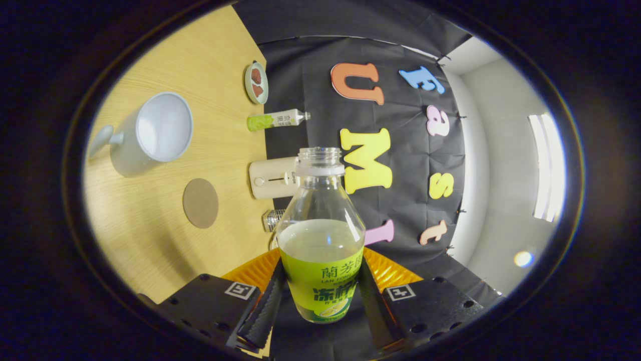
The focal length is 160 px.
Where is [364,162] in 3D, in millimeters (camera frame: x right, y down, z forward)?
(201, -127, 806)

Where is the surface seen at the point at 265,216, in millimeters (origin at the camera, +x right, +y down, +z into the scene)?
(-224, 140, 570)

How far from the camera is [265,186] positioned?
1.572 ft

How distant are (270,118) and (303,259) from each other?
1.684ft

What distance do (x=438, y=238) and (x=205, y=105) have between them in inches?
64.27

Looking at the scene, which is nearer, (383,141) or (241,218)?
(241,218)

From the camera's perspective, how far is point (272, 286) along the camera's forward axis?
0.256 ft

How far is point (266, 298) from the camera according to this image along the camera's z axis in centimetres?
6.4

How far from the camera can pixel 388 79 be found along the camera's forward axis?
705 millimetres

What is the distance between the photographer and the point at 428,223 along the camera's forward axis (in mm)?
964

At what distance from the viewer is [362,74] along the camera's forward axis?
0.68 metres

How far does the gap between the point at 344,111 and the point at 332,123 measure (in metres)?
0.10

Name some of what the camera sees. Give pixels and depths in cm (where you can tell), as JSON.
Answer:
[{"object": "small bottle", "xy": [276, 120], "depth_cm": 47.5}, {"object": "pale wood worktop", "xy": [150, 240]}, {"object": "cream appliance", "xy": [273, 178], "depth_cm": 46.8}, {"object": "white cup", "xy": [150, 131]}, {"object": "round brown coaster", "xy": [200, 203], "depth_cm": 26.9}, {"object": "glass", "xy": [273, 219]}]

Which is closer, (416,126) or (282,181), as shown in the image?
(282,181)

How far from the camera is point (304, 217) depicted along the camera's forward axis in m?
0.10

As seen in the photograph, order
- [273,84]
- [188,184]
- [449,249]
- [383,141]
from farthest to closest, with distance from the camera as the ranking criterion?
1. [449,249]
2. [383,141]
3. [273,84]
4. [188,184]

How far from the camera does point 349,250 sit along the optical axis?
0.09 m

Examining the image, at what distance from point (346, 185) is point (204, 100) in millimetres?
732
